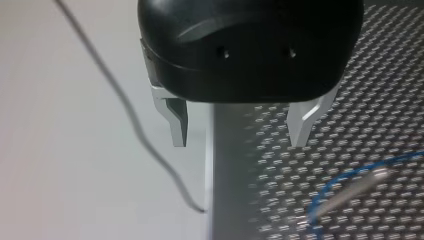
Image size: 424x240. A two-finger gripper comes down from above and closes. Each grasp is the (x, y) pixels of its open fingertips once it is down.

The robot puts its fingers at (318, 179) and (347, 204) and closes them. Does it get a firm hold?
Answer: No

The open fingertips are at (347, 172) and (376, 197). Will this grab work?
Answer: Yes

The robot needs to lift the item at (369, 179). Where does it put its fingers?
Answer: [[346, 168], [381, 199]]

